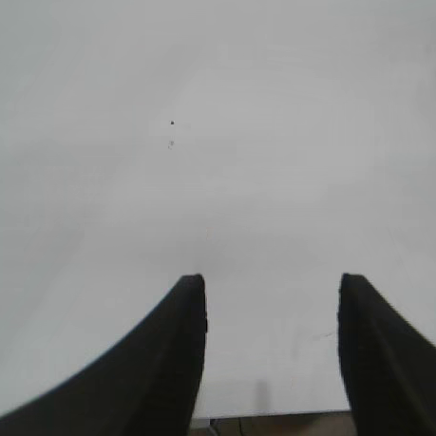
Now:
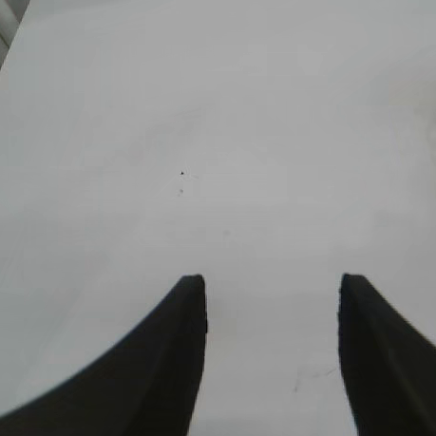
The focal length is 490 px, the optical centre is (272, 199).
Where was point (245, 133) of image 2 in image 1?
[240, 75]
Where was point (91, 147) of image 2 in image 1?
[73, 91]
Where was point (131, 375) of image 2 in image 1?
on the gripper
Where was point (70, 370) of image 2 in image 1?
[63, 332]
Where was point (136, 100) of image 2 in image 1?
[120, 36]
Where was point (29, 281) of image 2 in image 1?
[15, 239]
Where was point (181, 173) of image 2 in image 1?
[171, 122]
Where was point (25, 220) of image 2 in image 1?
[6, 173]
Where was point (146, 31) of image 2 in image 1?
out of view
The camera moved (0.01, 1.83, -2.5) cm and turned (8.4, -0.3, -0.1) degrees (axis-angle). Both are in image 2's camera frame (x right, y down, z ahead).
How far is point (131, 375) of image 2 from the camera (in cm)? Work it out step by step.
In image 1: it moves with the camera, so can't triangulate
Depth ≈ 7.7 cm
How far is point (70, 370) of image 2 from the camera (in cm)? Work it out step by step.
In image 1: (63, 332)
Lens distortion: small
Corrected for the turn = (63, 332) rotated by (-8.4, 0.3, 0.1) degrees = (55, 412)
Disparity in y = 412 - 370 = 42 px
Pixels from centre = 412 - 199 = 213 px
Depth = (focal length * move down - pixels from centre * move ahead) / disparity = (490 * 1.83 - 213 * (-2.5)) / 42 = (896.7 - (-532.5)) / 42 = 1429.2 / 42 = 34.0 cm
